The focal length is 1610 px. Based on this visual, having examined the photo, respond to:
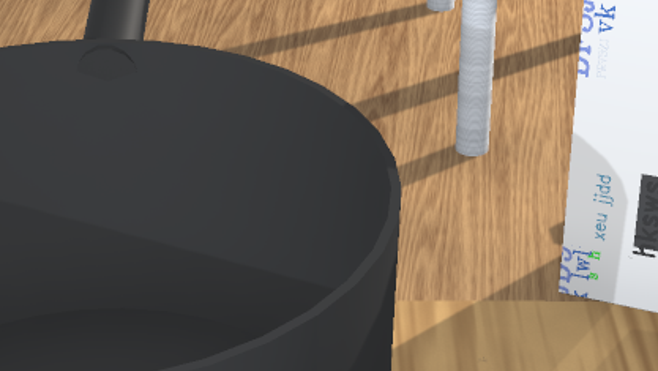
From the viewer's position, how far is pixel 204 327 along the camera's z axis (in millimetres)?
603

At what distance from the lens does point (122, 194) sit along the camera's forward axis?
58.8 cm

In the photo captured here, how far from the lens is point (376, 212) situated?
1.659ft

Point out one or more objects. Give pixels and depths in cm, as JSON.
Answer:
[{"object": "pot", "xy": [71, 278], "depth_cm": 60.4}]

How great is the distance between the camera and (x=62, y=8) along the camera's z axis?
33.84 inches

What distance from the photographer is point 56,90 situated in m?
0.57
